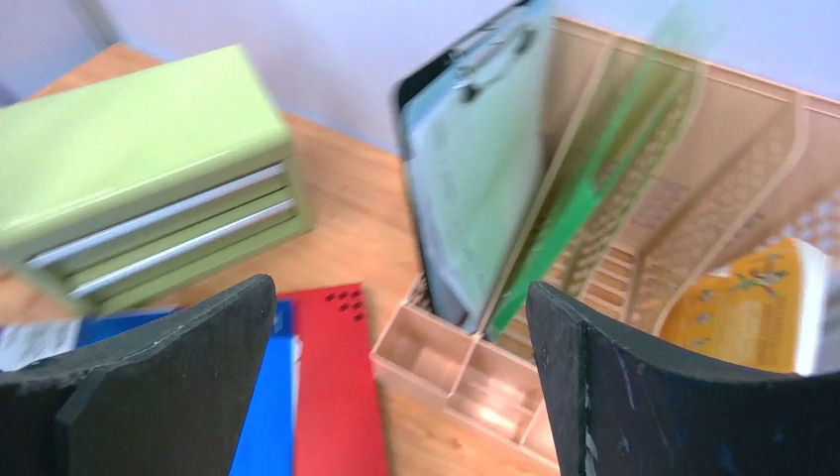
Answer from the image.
With x increasing toward the image's left edge, which of the red folder or the yellow book has the larger x? -> the red folder
From the camera's view, the red folder is on which side of the yellow book: right or left? -> left
Measuring in pixels up from the bottom edge of the photo, is the yellow book at a greater height than the red folder? -> yes
